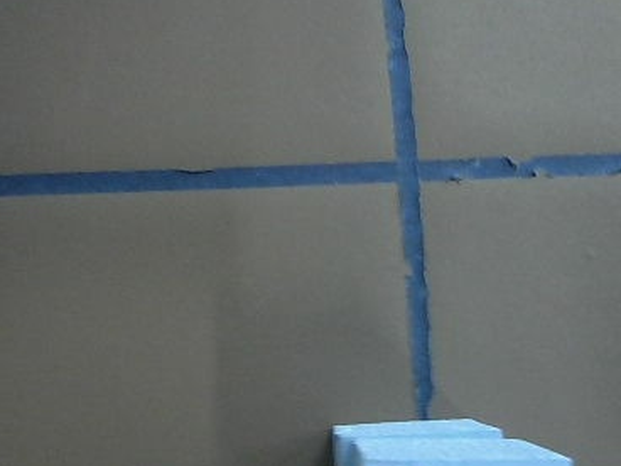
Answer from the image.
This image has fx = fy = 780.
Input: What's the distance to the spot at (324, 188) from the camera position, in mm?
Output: 355mm
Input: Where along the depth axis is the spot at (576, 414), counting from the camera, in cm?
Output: 34.3cm
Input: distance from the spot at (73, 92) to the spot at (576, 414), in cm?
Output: 26.6cm
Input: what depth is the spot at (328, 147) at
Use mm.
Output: 357mm
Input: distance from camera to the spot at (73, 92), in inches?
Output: 14.1in
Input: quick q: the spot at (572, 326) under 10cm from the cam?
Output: No
